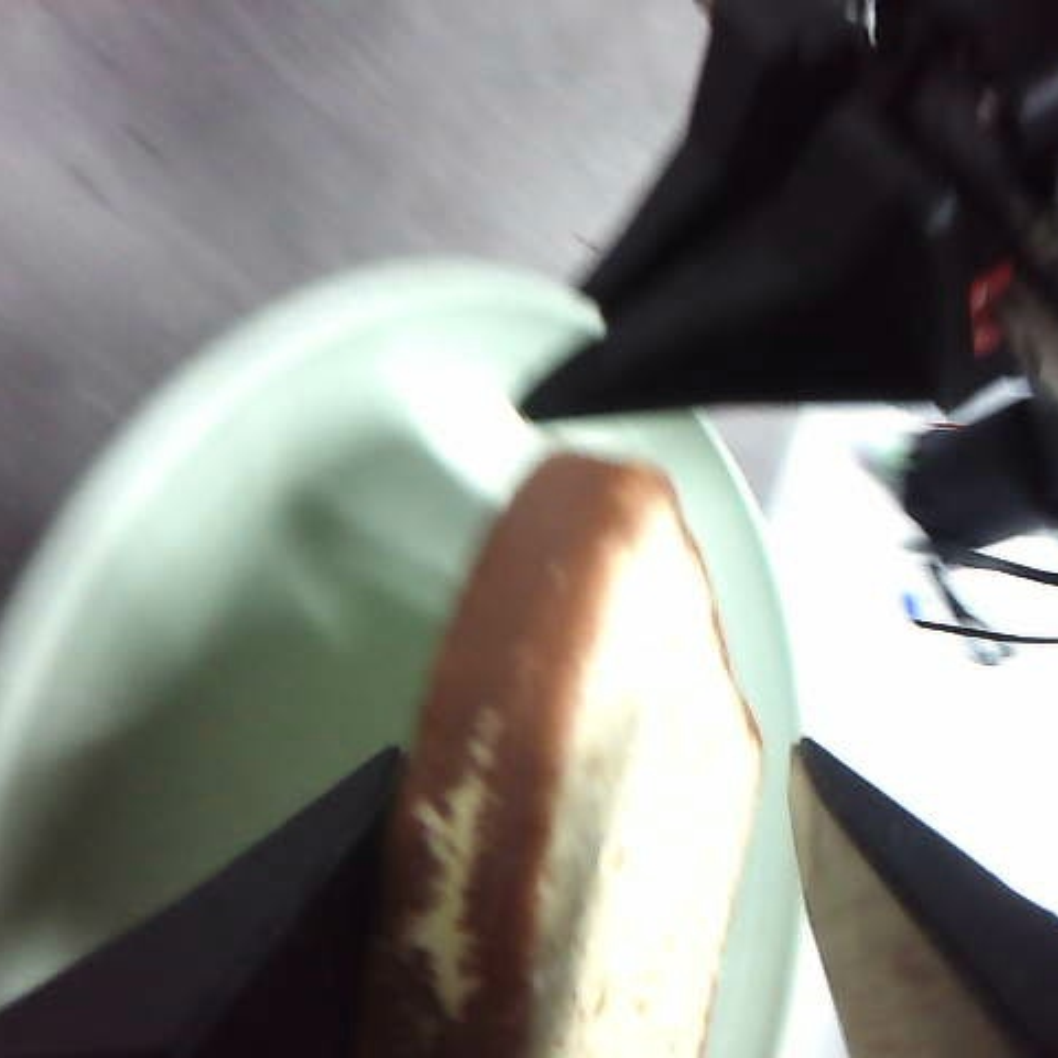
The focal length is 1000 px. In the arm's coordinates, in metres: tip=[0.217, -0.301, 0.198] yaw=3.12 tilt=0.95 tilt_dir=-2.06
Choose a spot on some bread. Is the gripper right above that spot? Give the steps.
Bread: pixel (587, 772)
Spot straight below the gripper: (610, 770)
Error right in the picture ≈ -0.015 m
Error up in the picture ≈ -0.005 m
Picture right, in the arm's axes = (cos(yaw), sin(yaw)) = (cos(3.12), sin(3.12)) = (-1.000, 0.022)
Picture up, in the arm's axes = (-sin(yaw), cos(yaw)) = (-0.022, -1.000)
Move = error right × picture right + error up × picture up = -0.015 × (-1.000, 0.022) + (-0.005) × (-0.022, -1.000) = (0.015, 0.005) m
New position = tip + move = (0.217, -0.301) + (0.015, 0.005) = (0.232, -0.296) m
Distance to move = √(0.015² + 0.005²) = 0.016 m
Lined up (within 0.02 m)? 0.016 < 0.02, so yes
